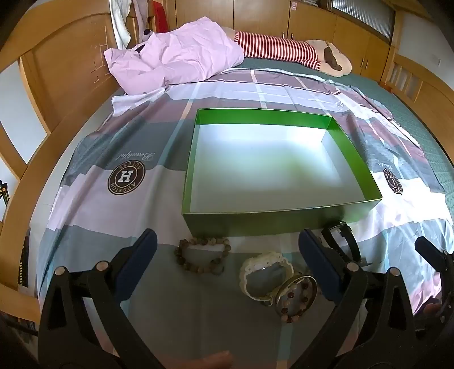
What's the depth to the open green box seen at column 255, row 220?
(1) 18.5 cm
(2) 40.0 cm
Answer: 1
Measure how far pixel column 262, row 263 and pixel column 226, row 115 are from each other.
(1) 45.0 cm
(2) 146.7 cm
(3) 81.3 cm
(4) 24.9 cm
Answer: 4
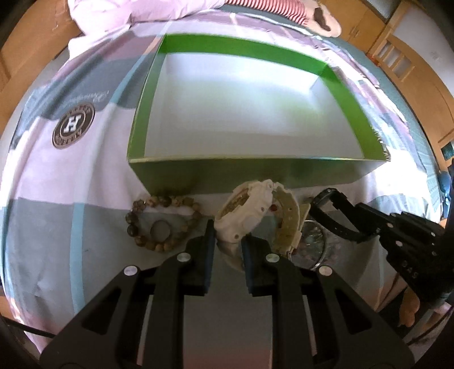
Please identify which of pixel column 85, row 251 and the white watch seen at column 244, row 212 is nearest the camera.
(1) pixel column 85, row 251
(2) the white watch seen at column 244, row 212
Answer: 2
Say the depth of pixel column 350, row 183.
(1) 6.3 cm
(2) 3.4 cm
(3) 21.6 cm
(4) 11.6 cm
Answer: 3
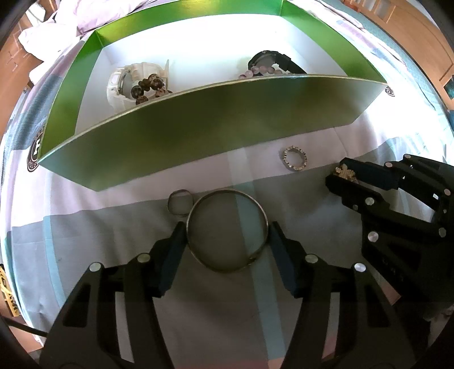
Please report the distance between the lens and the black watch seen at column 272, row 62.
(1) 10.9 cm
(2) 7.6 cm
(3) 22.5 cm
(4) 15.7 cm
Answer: 4
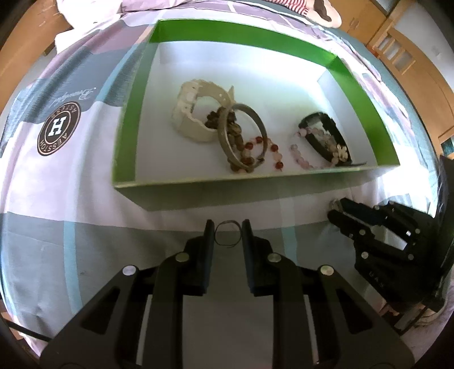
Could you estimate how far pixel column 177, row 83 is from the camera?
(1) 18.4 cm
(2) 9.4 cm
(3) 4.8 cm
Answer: 1
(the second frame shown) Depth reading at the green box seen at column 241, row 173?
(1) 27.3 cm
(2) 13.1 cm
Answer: 2
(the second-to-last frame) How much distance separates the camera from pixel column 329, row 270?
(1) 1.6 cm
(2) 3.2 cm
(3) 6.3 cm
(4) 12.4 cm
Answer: 3
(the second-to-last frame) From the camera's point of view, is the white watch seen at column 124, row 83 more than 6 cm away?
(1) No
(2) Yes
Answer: 2
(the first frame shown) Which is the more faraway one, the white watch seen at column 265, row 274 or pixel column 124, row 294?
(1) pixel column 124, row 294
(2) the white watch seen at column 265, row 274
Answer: 2
